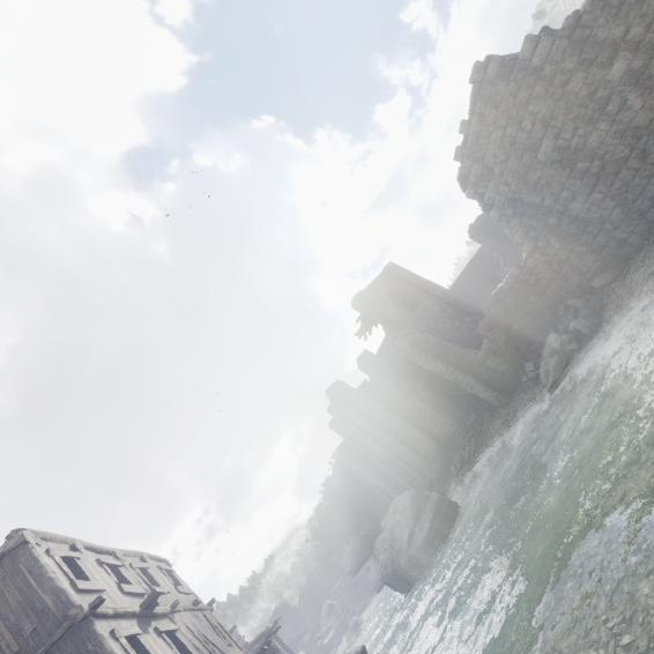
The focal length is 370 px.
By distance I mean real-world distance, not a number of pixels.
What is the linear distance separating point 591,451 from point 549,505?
1.97 m

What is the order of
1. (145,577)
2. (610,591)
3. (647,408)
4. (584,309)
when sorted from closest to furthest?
(610,591), (647,408), (145,577), (584,309)

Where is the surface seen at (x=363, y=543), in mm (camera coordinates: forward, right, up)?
(67417, 6582, -38748)

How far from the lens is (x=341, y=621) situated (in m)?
47.8

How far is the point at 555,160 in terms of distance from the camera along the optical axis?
1240 centimetres

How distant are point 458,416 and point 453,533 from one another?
24.7ft

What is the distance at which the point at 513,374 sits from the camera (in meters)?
20.1

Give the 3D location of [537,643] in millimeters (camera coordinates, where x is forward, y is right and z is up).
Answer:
(7255, 4031, -6020)

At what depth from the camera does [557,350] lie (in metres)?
14.7

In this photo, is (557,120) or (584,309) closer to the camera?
(557,120)

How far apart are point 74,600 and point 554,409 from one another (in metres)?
15.6

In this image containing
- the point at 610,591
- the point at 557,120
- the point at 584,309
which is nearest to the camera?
the point at 610,591

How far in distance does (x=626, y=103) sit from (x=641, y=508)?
1071 centimetres

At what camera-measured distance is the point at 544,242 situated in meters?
14.4

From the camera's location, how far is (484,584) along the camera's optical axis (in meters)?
12.0

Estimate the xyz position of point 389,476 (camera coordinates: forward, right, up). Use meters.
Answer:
(47.87, 8.09, -19.06)

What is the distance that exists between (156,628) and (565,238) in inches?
715

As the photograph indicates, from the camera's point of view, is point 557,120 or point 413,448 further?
point 413,448

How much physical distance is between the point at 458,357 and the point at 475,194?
10.2 meters

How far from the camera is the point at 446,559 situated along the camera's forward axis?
19040 millimetres

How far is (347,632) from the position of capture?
135ft

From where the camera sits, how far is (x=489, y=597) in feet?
36.2
